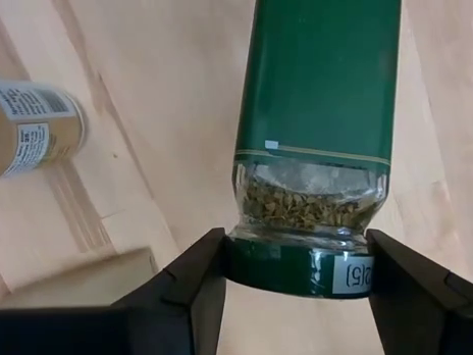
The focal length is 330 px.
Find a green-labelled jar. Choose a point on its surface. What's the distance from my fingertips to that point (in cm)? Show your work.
Where the fingertips would meet: pixel (299, 241), depth ~ 10.9 cm
Green-labelled jar: pixel (313, 143), depth ~ 8.5 cm
Forward = object depth - fingertip depth = 8.5 - 10.9 = -2.4 cm
Right of the fingertips ~ 0.1 cm
Down from the fingertips ~ -2.9 cm
Straight-line distance = sqrt(forward**2 + right**2 + down**2) = sqrt((-2.4)**2 + 0.1**2 + (-2.9)**2) = 3.8 cm
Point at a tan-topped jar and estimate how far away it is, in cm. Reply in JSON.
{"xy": [10, 120], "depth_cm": 16.4}
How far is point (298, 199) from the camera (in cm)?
8.6
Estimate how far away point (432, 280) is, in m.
0.07
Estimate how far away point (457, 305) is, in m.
0.06
